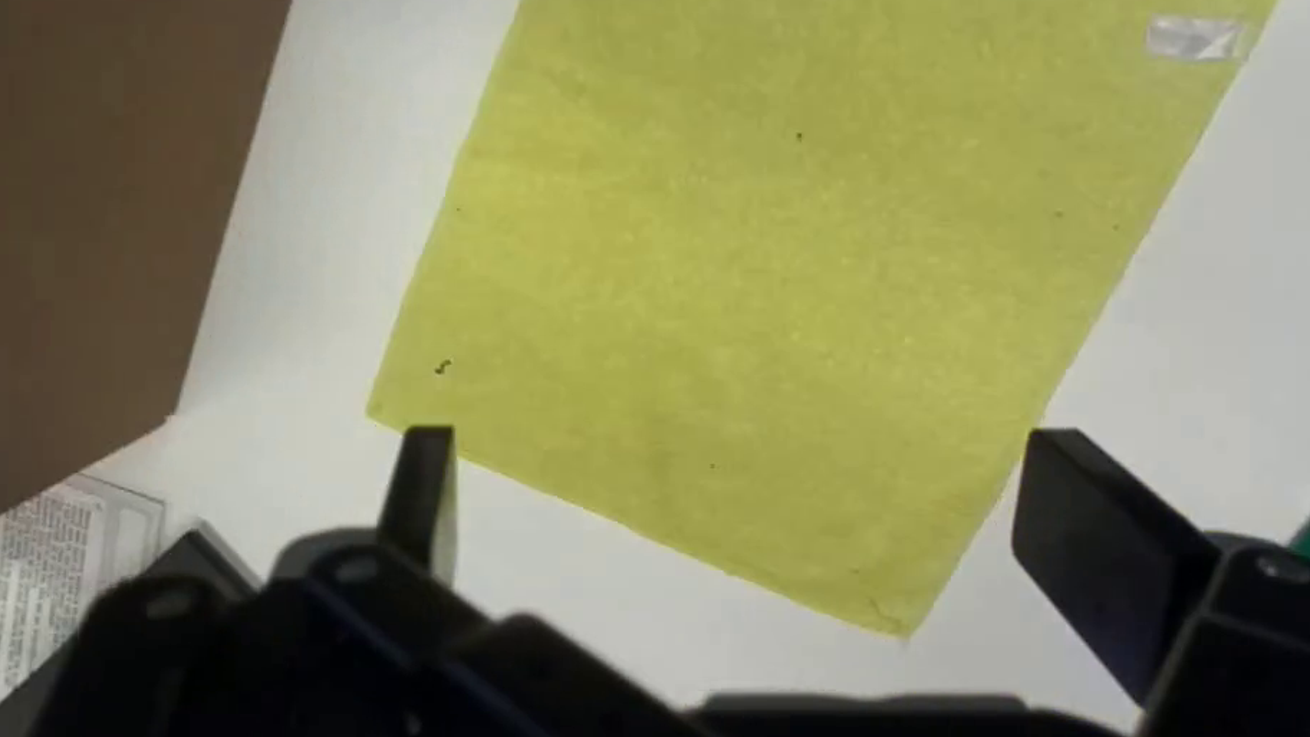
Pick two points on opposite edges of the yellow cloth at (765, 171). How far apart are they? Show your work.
True size ~ 31.4 cm
Endpoints: (492, 73), (1109, 295)
Size in the image = sqrt((1109 - 492)**2 + (295 - 73)**2) = 656 px
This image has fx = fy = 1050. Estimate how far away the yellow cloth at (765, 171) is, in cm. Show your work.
Depth = focal length * true size / size in the image = 1050 * 31.4 / 656 = 50.3 cm
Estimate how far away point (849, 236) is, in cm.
51.0
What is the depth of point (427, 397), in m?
0.582
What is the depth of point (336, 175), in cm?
56.9
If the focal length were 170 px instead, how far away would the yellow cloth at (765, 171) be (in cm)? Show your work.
Depth = focal length * true size / size in the image = 170 * 31.4 / 656 = 8.1 cm
